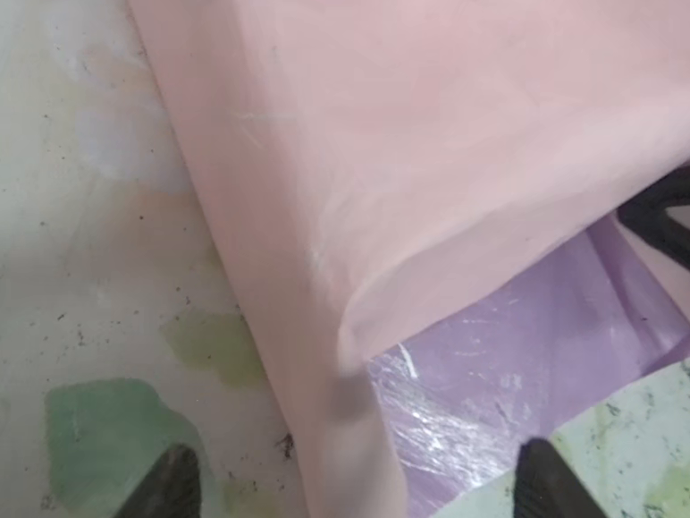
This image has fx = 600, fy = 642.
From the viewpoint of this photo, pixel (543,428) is 21 centimeters away.
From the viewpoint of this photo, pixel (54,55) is 18 centimeters away.
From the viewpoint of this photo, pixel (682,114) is 15 centimeters away.
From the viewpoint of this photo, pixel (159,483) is 9 centimeters away.
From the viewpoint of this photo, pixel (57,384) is 16 centimeters away.
